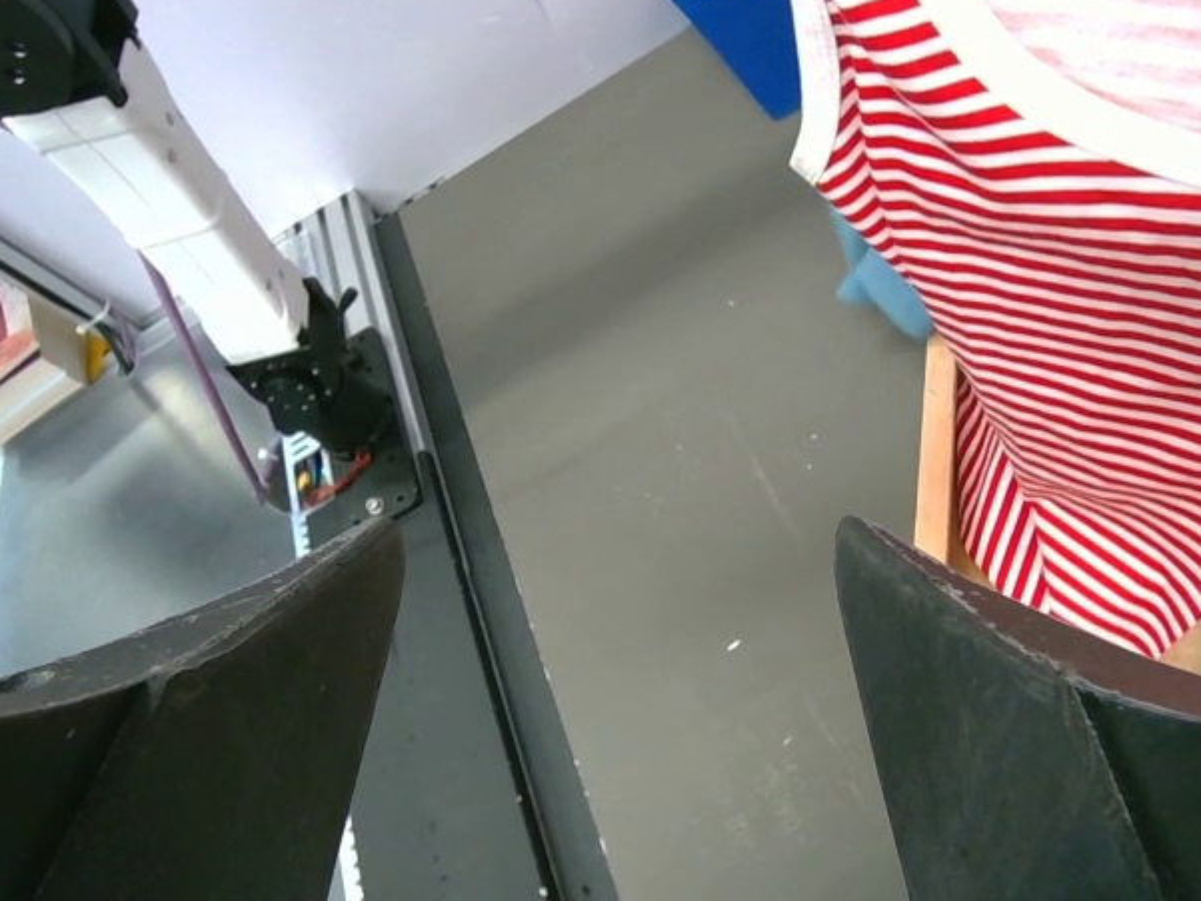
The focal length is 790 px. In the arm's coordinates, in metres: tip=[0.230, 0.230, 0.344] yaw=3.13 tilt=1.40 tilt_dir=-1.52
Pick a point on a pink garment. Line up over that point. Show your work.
Pink garment: at (1164, 26)
Where the gripper would land: (829, 751)
Error right in the picture ≈ 0.130 m
Error up in the picture ≈ 0.117 m
Picture right, in the arm's axes = (cos(yaw), sin(yaw)) = (cos(3.13), sin(3.13)) = (-1.000, 0.012)
Picture up, in the arm's axes = (-sin(yaw), cos(yaw)) = (-0.012, -1.000)
Move = error right × picture right + error up × picture up = 0.130 × (-1.000, 0.012) + 0.117 × (-0.012, -1.000) = (-0.131, -0.115) m
Goal = tip + move = (0.230, 0.230) + (-0.131, -0.115) = (0.099, 0.115) m
Distance to move = √((-0.131)² + (-0.115)²) = 0.174 m
Lined up before the move (within 0.02 m)? 0.174 ≥ 0.02, so no
